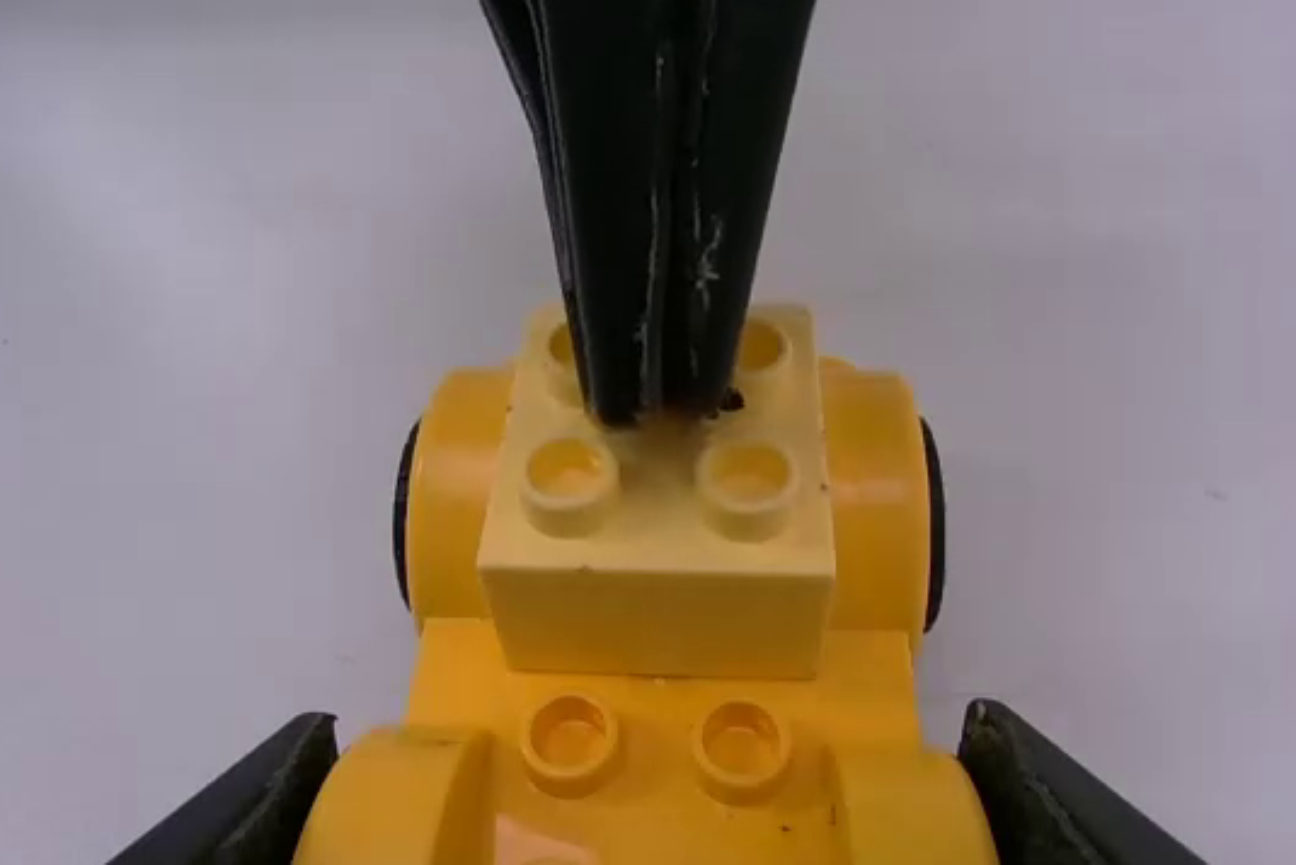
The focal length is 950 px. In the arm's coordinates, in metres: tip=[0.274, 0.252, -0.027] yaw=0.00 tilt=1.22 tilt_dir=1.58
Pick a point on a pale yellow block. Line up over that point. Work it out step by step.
Pale yellow block: at (655, 619)
Where the gripper would land: (651, 764)
Gap right in the picture: about 0.001 m
Gap up in the picture: about 0.007 m
Picture right, in the arm's axes = (cos(yaw), sin(yaw)) = (cos(0.00), sin(0.00)) = (1.000, 0.000)
Picture up, in the arm's axes = (-sin(yaw), cos(yaw)) = (0.000, 1.000)
Move = gap right * picture right + gap up * picture up = 0.001 * (1.000, 0.000) + 0.007 * (0.000, 1.000) = (0.001, 0.007) m
New position = tip + move = (0.274, 0.252) + (0.001, 0.007) = (0.275, 0.259) m
Distance to move = sqrt(0.001^2 + 0.007^2) = 0.007 m
Lined up to begin with (within 0.02 m)? 0.007 < 0.02, so yes
